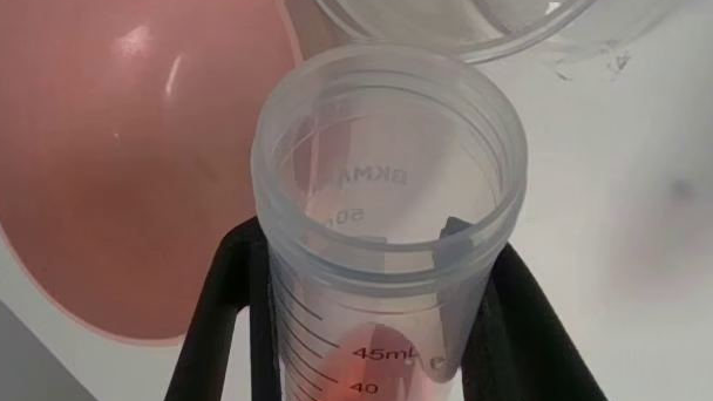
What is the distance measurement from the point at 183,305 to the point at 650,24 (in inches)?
7.04

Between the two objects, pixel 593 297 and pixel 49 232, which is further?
pixel 49 232

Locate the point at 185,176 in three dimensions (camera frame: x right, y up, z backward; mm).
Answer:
(-72, 10, -317)

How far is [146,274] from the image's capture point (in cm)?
28.8

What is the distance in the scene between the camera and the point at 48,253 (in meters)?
0.282

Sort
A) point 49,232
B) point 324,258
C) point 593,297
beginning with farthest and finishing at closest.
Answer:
point 49,232, point 593,297, point 324,258

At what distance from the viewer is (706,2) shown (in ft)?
0.771

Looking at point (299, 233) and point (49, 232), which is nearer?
point (299, 233)

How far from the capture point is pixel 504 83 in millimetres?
264

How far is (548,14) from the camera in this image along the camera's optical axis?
0.254m

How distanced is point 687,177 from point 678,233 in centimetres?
1.8

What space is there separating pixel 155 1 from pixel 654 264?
7.93 inches

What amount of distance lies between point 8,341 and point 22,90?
26.6cm

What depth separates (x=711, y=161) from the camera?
0.787 feet

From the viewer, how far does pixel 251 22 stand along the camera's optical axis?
0.289 metres

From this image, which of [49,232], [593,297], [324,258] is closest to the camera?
[324,258]

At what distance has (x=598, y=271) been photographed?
0.259 metres

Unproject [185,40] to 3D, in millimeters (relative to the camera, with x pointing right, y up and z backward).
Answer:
(-68, 62, -300)

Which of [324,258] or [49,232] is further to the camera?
[49,232]

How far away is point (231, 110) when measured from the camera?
12.06 inches

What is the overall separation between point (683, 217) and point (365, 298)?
0.179 m

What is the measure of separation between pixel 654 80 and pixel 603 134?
0.022 meters

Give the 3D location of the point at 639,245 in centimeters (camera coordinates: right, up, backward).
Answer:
(9.1, -1.5, -25.2)
